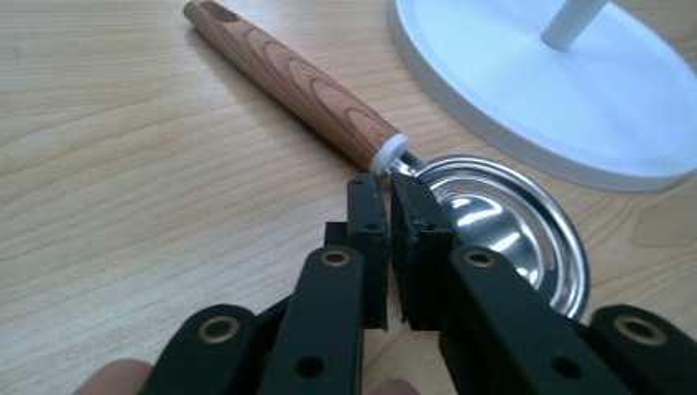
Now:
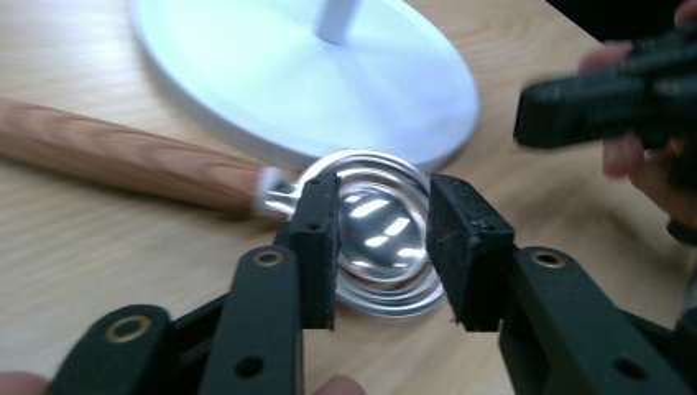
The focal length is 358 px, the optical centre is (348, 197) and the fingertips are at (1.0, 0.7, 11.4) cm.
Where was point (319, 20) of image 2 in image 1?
[549, 25]
